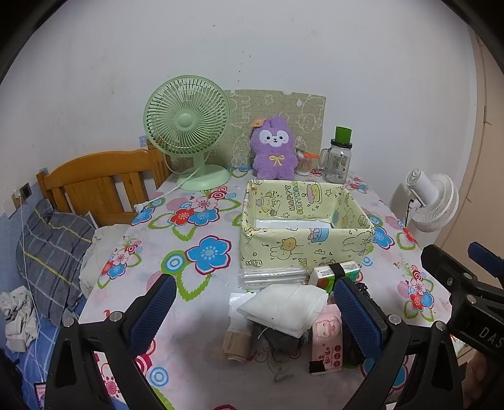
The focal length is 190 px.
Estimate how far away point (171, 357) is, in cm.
18.9
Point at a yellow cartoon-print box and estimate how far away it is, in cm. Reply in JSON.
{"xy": [329, 205], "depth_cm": 38.7}
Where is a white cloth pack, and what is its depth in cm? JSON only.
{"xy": [289, 309], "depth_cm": 19.1}
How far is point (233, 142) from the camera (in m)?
0.650
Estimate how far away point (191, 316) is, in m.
0.243
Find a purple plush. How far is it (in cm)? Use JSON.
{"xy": [272, 141], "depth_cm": 55.7}
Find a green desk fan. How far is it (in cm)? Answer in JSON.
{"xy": [186, 114], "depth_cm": 37.9}
